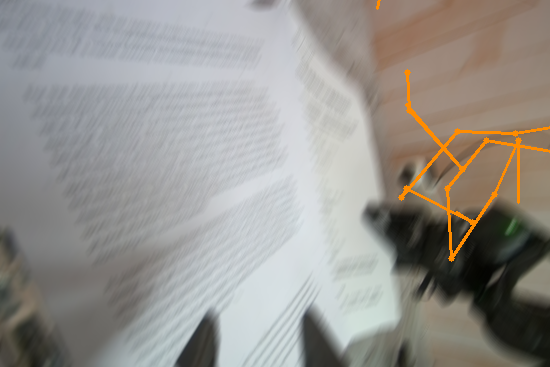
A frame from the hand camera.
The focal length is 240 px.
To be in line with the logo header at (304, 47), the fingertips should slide 5.1 centimeters to the right.
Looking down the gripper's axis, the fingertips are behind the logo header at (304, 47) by 21.9 centimeters.
